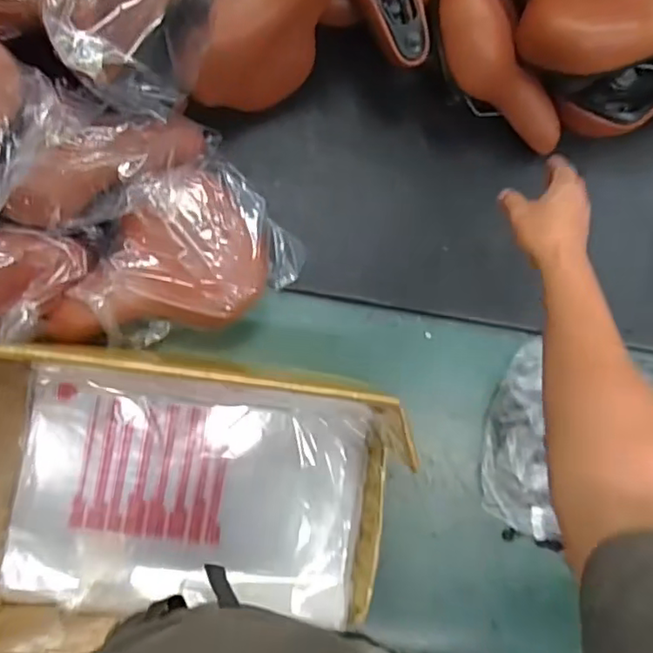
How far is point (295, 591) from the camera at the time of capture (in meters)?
0.682

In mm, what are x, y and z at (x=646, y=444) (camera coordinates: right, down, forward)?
(237, 87, 461)

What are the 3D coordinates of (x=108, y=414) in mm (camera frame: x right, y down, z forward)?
(-258, 105, 692)

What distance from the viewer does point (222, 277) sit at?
0.650m

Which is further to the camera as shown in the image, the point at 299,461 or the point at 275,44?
the point at 299,461

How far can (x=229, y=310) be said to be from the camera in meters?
0.654

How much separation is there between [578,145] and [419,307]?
0.311m

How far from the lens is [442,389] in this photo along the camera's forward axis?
804 millimetres

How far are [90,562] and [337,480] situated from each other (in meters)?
0.300

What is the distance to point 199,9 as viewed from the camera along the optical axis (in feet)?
1.880

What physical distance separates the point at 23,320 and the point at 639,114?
77.7 centimetres

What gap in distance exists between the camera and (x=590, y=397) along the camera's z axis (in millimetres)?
495

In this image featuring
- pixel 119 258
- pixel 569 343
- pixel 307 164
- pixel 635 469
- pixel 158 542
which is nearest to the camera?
pixel 635 469

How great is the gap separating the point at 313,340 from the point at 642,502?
44.9 centimetres

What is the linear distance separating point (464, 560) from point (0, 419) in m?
0.588

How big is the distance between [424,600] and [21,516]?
0.505 meters

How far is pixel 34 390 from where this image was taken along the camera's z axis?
0.660m

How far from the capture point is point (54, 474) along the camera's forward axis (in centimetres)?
67.1

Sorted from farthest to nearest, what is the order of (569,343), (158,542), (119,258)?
1. (158,542)
2. (119,258)
3. (569,343)

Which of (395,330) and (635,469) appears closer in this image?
(635,469)

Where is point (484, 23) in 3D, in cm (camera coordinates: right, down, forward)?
(17.7, -34.2, 66.5)

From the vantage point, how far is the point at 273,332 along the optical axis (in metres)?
0.785

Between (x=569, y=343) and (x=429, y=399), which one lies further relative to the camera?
(x=429, y=399)
